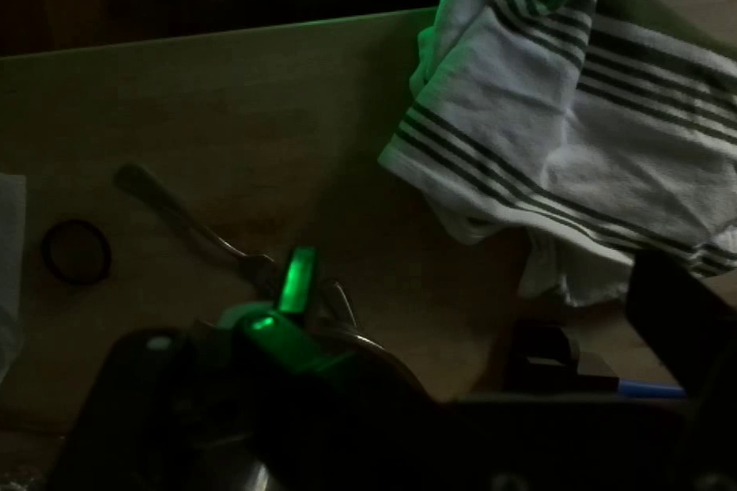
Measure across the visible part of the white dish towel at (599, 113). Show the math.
True size ≈ 19.8 cm
Endpoints: (521, 226), (671, 11)
Size in pixels = sqrt((671 - 521)^2 + (226 - 11)^2) = 262 px
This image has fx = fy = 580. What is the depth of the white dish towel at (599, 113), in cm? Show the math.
Depth = focal length * true size / size in pixels = 580 * 19.8 / 262 = 43.8 cm
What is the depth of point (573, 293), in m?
0.498
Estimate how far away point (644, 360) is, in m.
0.545
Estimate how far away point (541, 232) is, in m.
0.465
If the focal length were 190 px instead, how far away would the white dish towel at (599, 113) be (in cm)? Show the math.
Depth = focal length * true size / size in pixels = 190 * 19.8 / 262 = 14.4 cm
